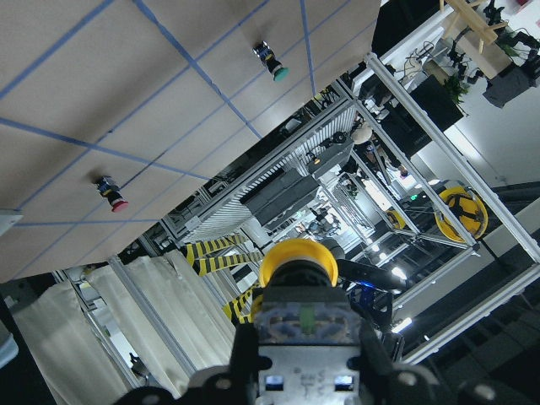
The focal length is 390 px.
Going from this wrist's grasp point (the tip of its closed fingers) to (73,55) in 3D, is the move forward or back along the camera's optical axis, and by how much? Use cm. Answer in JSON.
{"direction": "forward", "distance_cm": 34.6}

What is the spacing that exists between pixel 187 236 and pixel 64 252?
1.044 m

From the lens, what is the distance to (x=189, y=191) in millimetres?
1368

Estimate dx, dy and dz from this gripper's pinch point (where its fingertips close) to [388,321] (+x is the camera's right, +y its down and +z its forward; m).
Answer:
(0.125, 0.082, 0.301)

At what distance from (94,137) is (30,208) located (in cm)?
21.0

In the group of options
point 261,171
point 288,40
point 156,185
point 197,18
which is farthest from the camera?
point 261,171

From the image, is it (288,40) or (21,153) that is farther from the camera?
(288,40)

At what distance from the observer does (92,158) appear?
0.757 m

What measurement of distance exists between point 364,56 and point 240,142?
20.78 inches

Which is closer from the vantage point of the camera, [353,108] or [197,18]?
[197,18]

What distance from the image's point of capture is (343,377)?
4.74 inches

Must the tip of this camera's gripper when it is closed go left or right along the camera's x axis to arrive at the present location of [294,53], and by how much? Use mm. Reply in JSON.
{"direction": "right", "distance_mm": 43}

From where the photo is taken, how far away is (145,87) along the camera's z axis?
67.4 centimetres

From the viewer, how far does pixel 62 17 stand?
447 mm

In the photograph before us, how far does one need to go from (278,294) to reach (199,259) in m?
2.072

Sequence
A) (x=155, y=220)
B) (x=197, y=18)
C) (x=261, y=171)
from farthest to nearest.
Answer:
1. (x=261, y=171)
2. (x=155, y=220)
3. (x=197, y=18)

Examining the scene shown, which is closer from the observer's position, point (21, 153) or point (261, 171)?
point (21, 153)

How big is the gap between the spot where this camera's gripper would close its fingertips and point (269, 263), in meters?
0.045

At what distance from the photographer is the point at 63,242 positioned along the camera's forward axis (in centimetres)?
102.5

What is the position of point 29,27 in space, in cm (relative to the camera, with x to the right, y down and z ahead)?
(-26.8, -19.5, 43.0)

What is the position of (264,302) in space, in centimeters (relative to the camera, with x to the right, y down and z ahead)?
(-0.3, 3.7, 14.6)

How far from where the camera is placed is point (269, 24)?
0.765m

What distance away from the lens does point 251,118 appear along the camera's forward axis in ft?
3.813

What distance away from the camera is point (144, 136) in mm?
823

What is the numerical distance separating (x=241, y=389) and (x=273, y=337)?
0.029 metres

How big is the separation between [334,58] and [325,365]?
118.3cm

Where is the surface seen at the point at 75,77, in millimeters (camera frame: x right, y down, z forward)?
(-273, -176, 543)
